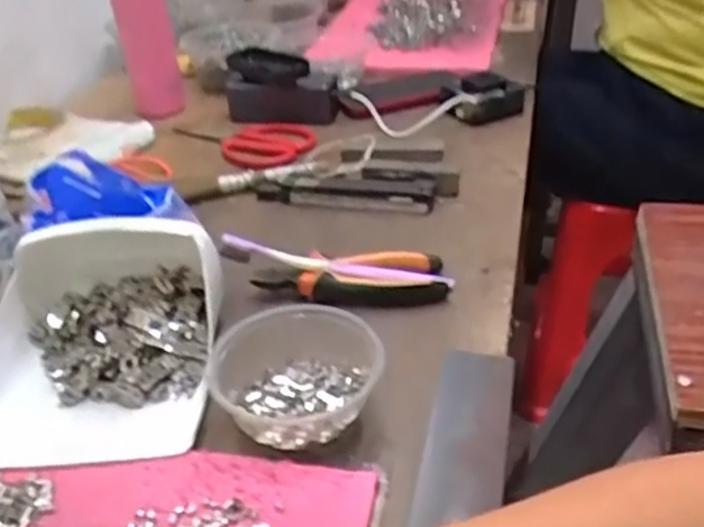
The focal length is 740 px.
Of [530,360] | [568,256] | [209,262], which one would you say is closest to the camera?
[209,262]

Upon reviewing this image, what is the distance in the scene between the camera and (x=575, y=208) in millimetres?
1211

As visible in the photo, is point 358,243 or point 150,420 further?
point 358,243

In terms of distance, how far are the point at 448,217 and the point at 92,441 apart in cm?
37.8

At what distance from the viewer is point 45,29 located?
1048 millimetres

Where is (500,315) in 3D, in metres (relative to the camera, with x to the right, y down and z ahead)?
(0.114, 0.040, 0.568)

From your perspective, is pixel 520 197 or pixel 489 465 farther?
pixel 520 197

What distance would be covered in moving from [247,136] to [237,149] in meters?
0.021

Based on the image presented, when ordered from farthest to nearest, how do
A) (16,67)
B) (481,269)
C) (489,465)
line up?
(16,67) → (481,269) → (489,465)

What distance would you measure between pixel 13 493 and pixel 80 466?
39mm

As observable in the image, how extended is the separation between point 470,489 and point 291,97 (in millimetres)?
579

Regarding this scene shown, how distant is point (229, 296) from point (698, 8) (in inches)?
32.77

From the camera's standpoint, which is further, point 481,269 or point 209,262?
point 481,269

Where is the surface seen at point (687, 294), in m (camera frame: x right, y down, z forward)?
(0.284, 0.026, 0.628)

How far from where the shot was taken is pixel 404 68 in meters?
1.035

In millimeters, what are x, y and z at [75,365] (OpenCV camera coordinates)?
(-190, 70, 508)

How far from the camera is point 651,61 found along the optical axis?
116.0 cm

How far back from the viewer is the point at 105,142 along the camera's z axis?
0.840 metres

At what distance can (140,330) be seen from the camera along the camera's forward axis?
1.694 ft

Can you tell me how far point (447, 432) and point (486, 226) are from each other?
28.3 cm

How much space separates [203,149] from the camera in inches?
33.15

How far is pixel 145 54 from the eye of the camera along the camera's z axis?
0.898m

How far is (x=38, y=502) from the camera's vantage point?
0.424m
